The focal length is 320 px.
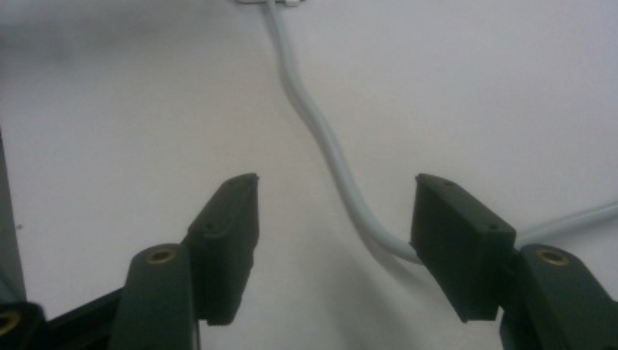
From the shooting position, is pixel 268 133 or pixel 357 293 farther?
pixel 268 133

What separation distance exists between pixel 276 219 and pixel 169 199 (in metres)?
0.060

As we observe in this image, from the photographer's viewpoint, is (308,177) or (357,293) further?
(308,177)

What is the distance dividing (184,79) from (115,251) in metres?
0.128

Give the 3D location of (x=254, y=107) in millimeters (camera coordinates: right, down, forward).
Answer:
(-35, -44, 207)

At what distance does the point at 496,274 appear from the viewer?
0.237ft

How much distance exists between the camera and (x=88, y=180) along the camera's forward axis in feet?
0.590

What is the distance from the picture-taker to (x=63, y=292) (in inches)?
5.70

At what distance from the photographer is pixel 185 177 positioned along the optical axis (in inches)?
7.02

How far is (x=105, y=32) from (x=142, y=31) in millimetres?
31

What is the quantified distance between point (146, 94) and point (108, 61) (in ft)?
0.188

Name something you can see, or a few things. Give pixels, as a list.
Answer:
- cable (321, 137)

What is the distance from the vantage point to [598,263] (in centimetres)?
14.7

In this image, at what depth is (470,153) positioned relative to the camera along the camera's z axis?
18.2 cm

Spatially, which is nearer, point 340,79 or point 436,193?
point 436,193

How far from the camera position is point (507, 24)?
10.30 inches

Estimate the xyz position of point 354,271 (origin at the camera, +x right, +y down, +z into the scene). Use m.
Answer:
(0.021, 0.045, 0.146)

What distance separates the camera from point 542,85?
8.52 inches
